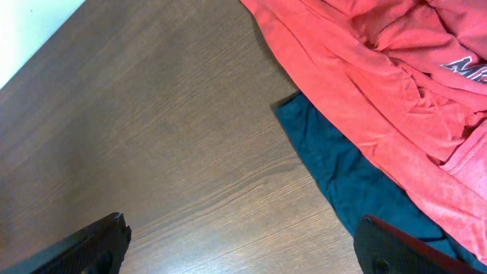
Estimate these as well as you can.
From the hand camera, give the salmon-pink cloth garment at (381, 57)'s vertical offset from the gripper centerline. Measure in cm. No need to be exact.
up 4 centimeters
